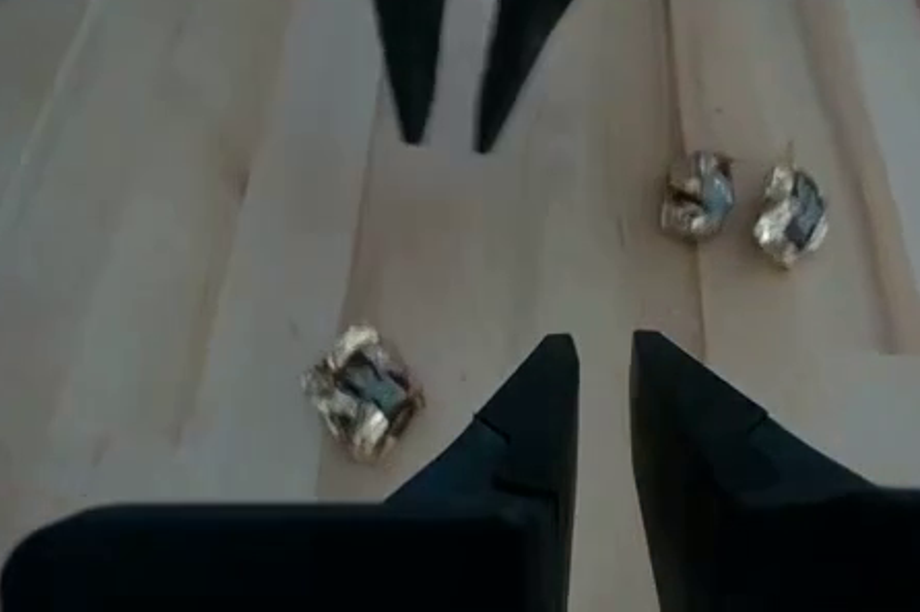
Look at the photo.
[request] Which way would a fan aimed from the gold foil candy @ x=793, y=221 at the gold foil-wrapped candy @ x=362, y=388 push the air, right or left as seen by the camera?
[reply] left
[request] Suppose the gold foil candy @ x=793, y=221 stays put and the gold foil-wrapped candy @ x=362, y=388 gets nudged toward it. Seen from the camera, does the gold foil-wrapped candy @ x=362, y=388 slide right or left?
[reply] right
